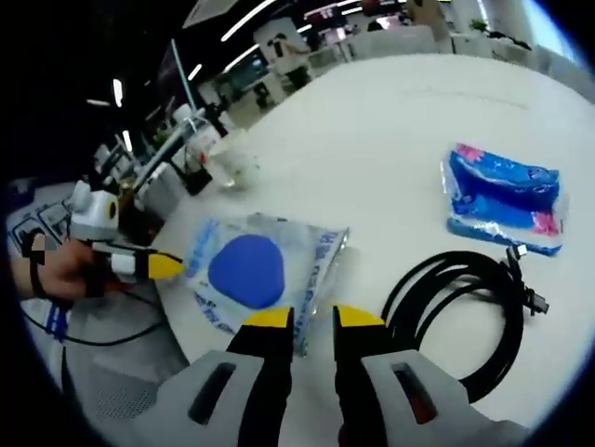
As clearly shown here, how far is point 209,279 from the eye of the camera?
19.8 centimetres

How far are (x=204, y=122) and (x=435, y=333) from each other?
15.93 inches

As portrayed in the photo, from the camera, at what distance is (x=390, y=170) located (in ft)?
0.645

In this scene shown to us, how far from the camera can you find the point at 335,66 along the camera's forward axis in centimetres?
210.0

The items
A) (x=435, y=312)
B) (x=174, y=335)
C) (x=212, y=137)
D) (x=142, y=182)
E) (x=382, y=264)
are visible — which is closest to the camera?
(x=435, y=312)

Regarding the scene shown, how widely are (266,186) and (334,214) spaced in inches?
5.28

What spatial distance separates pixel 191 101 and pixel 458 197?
1.803 feet

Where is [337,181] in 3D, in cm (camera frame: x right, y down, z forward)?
(3.6, -4.3, 22.3)

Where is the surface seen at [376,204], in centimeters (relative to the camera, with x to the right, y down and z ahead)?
(6.6, -1.3, 17.9)

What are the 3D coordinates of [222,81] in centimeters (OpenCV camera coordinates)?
(-181.7, -296.6, 323.3)

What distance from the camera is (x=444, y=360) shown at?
0.075 m

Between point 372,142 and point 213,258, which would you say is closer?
point 213,258

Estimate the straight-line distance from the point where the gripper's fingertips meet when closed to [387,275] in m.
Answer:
0.051

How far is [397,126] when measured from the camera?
0.245m

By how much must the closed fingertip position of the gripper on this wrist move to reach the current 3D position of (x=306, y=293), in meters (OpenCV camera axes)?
(-0.011, -0.001, 0.008)

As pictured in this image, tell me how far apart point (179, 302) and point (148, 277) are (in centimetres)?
6.6

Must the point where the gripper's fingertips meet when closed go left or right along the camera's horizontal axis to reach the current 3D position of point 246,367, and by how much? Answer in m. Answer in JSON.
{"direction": "left", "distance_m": 0.032}

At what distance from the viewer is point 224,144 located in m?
0.277

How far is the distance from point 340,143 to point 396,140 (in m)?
0.083

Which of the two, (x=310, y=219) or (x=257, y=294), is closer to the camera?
(x=257, y=294)

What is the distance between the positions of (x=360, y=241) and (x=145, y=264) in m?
0.237

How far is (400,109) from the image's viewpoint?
0.898 feet

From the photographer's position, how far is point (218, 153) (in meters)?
0.269

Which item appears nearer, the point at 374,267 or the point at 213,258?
the point at 374,267

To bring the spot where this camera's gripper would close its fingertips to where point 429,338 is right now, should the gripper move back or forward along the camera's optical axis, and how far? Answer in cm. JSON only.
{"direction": "back", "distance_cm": 3.7}

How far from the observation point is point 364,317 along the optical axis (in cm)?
8.9

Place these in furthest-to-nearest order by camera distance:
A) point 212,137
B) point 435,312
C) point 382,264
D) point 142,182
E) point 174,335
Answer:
1. point 142,182
2. point 212,137
3. point 174,335
4. point 382,264
5. point 435,312
